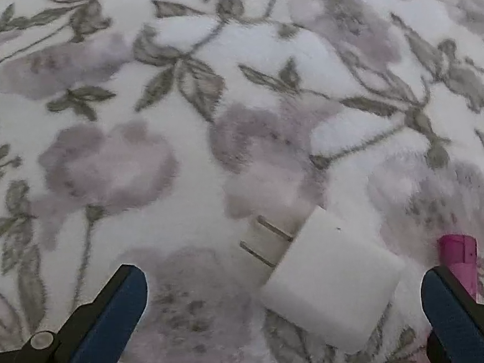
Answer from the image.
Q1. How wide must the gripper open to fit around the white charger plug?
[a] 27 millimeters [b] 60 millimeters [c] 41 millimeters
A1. c

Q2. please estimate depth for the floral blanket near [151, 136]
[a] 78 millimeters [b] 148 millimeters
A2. b

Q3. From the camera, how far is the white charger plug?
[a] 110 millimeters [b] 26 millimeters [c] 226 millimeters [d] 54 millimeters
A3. a

